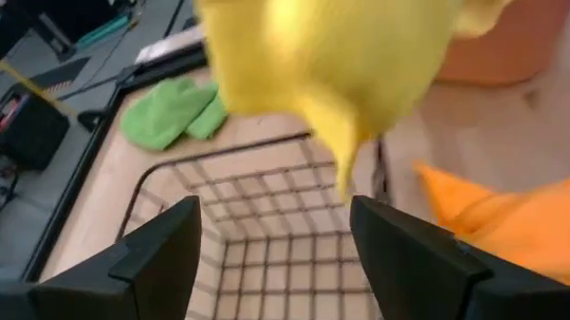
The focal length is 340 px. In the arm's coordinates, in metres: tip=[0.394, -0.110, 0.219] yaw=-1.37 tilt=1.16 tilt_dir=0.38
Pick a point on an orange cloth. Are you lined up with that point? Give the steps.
Orange cloth: pixel (521, 226)
Spot straight below the gripper: below the image
Error right in the image ≈ 0.119 m
Error up in the image ≈ 0.063 m
Image right, in the arm's axes = (cos(yaw), sin(yaw)) = (cos(-1.37), sin(-1.37)) = (0.199, -0.980)
Image up, in the arm's axes = (-sin(yaw), cos(yaw)) = (0.980, 0.199)
Move = error right × image right + error up × image up = 0.119 × (0.199, -0.980) + 0.063 × (0.980, 0.199) = (0.085, -0.104) m
New position = tip + move = (0.394, -0.110) + (0.085, -0.104) = (0.479, -0.214) m
Length of the move = √(0.085² + (-0.104)²) = 0.134 m
Lined up (within 0.02 m)? 0.134 ≥ 0.02, so no
